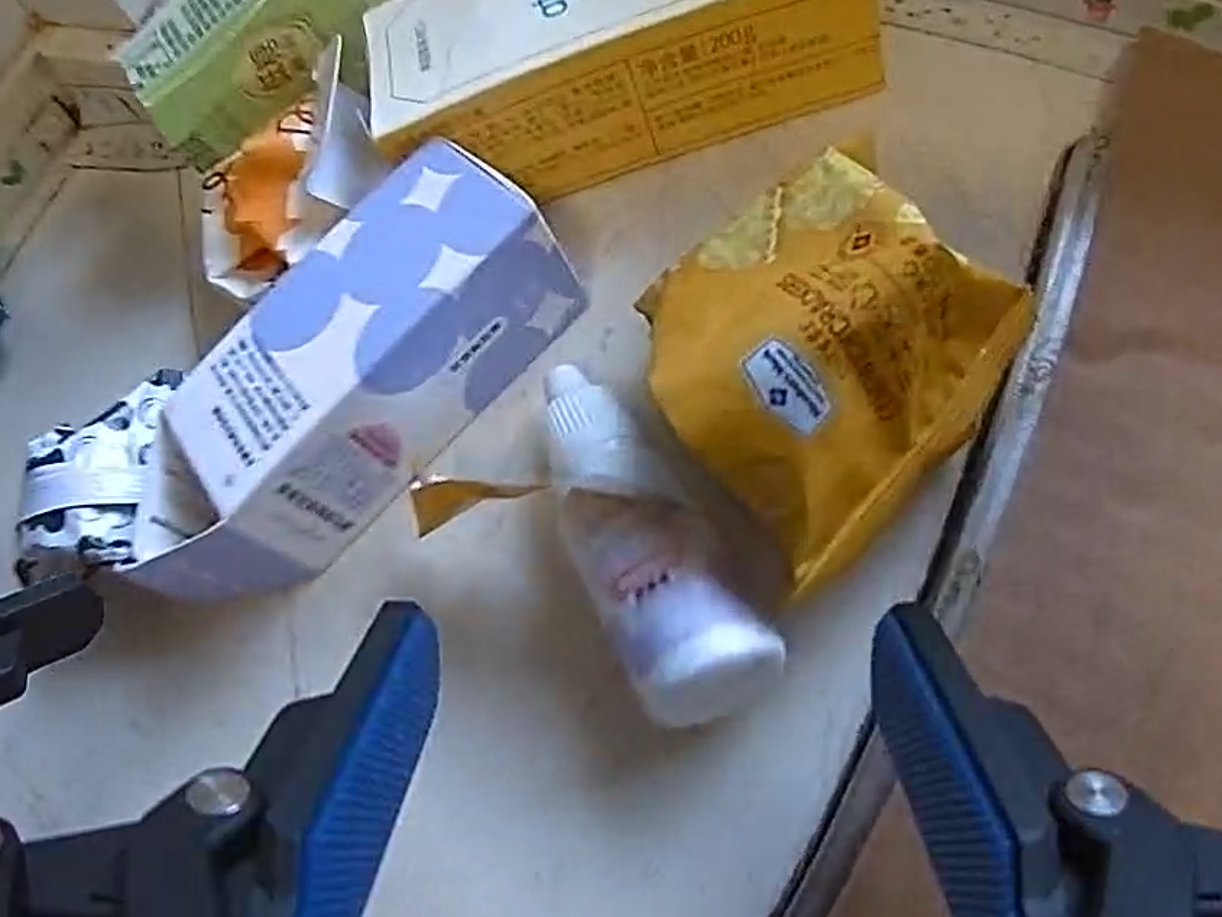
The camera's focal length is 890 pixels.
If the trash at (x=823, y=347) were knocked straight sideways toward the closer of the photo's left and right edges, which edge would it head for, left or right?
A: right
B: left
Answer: A: right
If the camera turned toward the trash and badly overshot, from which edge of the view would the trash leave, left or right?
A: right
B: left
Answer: B: left
